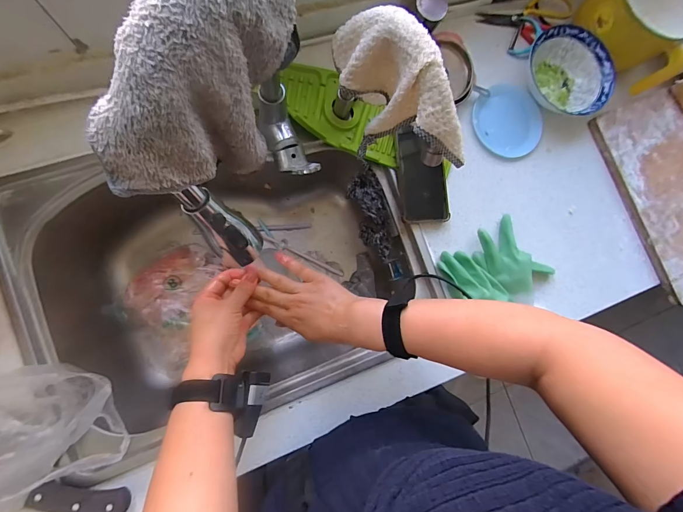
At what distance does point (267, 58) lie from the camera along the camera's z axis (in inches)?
10.45

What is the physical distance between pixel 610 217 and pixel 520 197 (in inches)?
6.86

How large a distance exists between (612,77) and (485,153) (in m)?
0.226

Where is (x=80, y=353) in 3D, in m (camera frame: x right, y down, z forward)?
(-0.425, 0.159, 0.557)

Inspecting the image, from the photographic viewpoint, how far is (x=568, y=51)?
56.9 centimetres

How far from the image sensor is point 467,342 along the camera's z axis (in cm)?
31.2

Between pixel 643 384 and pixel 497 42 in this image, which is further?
pixel 497 42

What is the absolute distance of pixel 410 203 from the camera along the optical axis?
0.523m

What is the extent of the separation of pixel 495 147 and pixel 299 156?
1.119 feet

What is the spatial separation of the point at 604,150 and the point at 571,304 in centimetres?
27.6

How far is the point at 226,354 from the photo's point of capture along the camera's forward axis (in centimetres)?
37.0

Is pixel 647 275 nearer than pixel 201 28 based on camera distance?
No

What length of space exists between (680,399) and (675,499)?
57 mm

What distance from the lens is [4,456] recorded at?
392 mm

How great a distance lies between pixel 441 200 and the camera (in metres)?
0.530

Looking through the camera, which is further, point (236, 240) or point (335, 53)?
point (335, 53)

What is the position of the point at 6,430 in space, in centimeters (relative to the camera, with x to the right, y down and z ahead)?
(-39.1, 20.3, 39.9)

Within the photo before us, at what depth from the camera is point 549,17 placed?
1.939 feet

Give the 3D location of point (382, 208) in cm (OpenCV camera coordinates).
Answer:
(6.7, -7.8, 56.4)

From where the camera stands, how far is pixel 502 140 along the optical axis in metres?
0.579

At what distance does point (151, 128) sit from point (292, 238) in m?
0.518

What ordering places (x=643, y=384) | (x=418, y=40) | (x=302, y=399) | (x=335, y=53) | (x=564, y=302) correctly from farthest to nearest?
(x=564, y=302) → (x=302, y=399) → (x=335, y=53) → (x=418, y=40) → (x=643, y=384)

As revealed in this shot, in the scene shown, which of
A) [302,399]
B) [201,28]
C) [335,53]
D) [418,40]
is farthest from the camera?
[302,399]
